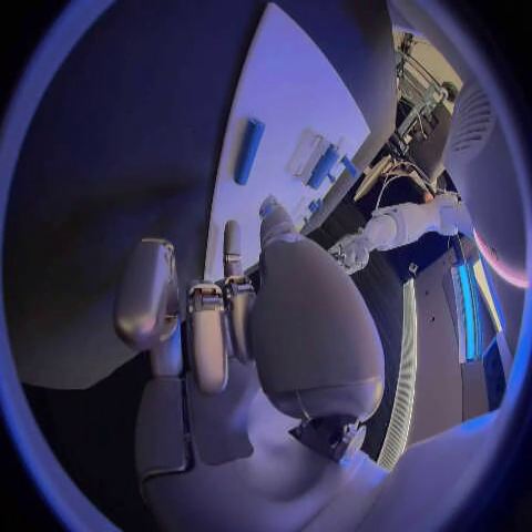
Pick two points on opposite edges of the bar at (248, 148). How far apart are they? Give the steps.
Real size ≈ 4.8 cm
Endpoints: (238, 184), (257, 120)
Size in the image = √((257 − 238)² + (184 − 120)²) = 67 px
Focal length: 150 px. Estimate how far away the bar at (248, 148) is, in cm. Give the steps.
Distance = focal length × real size ÷ size in the image = 150 × 4.8 ÷ 67 = 10.7 cm
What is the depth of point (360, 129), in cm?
22.4
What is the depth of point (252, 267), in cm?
43.6
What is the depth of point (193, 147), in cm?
9.2
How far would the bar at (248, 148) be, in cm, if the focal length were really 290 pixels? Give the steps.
Distance = focal length × real size ÷ size in the image = 290 × 4.8 ÷ 67 = 20.8 cm
